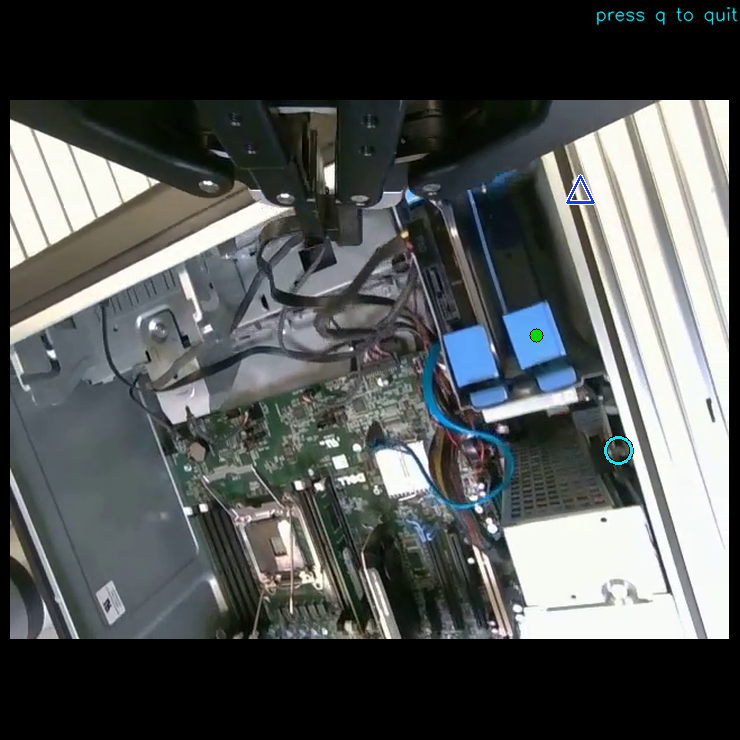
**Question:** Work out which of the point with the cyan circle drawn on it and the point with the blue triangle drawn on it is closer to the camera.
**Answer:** the point with the cyan circle drawn on it

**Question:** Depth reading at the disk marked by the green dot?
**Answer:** ~20.5 cm

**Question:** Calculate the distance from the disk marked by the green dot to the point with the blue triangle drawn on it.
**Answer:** ~18.3 cm

